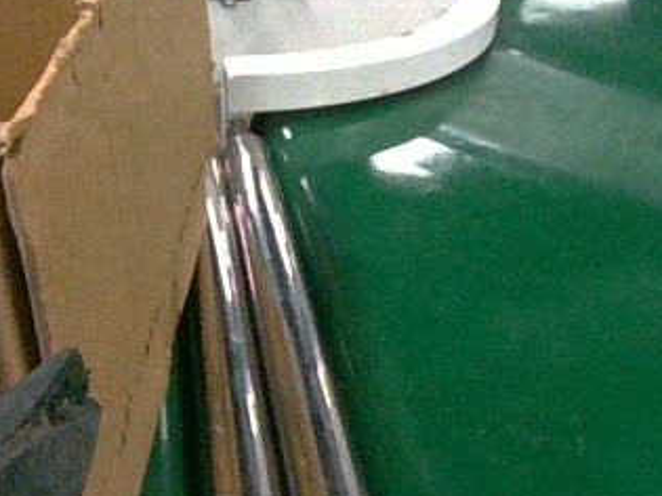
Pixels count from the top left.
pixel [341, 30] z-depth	1.114 m
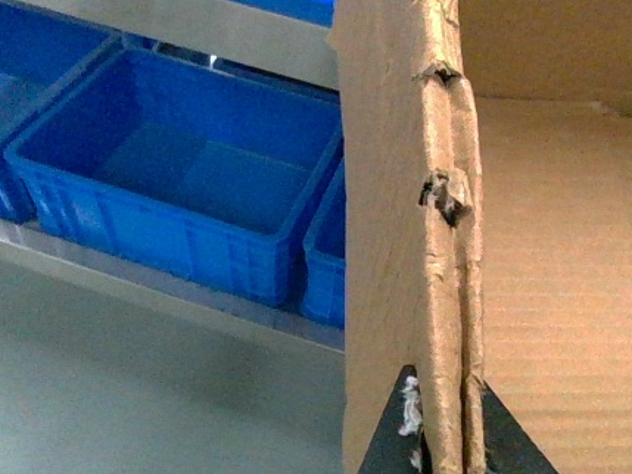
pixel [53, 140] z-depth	0.924 m
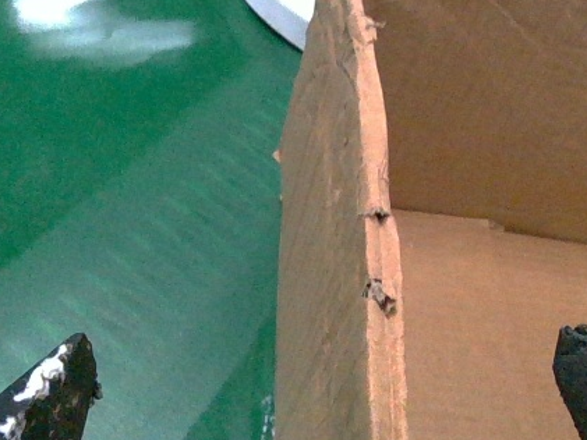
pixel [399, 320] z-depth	0.131 m
